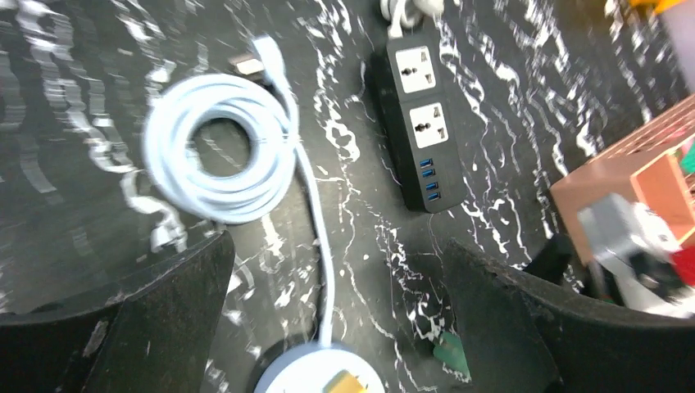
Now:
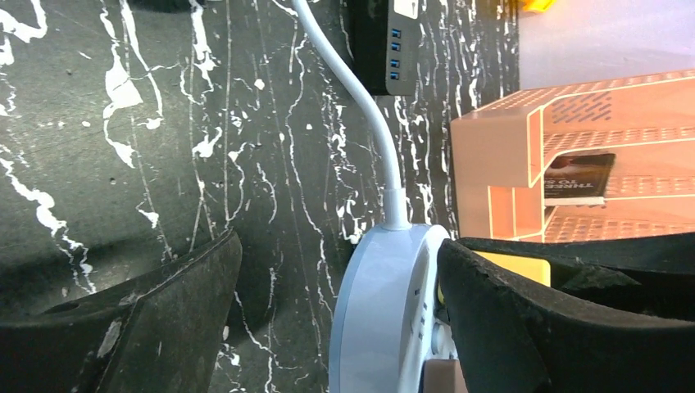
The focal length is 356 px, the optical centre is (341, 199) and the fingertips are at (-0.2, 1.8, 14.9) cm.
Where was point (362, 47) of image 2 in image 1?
[404, 177]
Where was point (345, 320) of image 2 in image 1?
out of view
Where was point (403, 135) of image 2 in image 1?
[478, 226]
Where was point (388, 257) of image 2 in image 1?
out of view
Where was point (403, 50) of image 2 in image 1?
[439, 171]
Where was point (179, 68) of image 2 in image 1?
[258, 255]
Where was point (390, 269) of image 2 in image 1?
out of view
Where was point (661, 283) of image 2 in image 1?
out of view
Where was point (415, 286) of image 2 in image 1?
out of view
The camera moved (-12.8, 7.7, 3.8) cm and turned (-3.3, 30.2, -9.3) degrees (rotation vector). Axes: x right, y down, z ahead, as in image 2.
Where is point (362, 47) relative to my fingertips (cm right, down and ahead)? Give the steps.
Match in image 1: (404, 177)
Lens distortion: small
Without the rotation = (404, 177) rotated by (3.3, -30.2, 9.3) degrees = (216, 149)
Disparity in x = 216 - 362 = -146 px
Pixels from centre = 216 - 341 = -125 px
Depth = (focal length × move right - pixels from centre × move ahead) / disparity = (356 × (-12.8) - (-125) × 3.8) / (-146) = (-4556.8 - (-475)) / (-146) = -4081.8 / (-146) = 28.0 cm
Right of the camera ≈ 1.7 cm
Down from the camera ≈ -12.1 cm
From the fingertips = (right, down, depth) - fingertips = (1.7, -12.1, 28.0) - (-0.2, 1.8, 14.9) = (1.9, -13.9, 13.1) cm
If I closed now, would that point be between the fingertips? no
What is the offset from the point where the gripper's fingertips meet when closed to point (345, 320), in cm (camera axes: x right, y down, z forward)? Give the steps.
Match in image 1: out of view, so can't triangulate
Depth ≈ 13.0 cm
Right of the camera = (x - centre x) × depth / focal length = (345 - 341) × 13.0 / 356 = 0.1 cm
Down from the camera = (y - centre y) × depth / focal length = (320 - 199) × 13.0 / 356 = 4.4 cm
From the fingertips = (right, down, depth) - fingertips = (0.1, 4.4, 13.0) - (-0.2, 1.8, 14.9) = (0.3, 2.6, -1.9) cm
If I closed now, would that point be between the fingertips? maybe
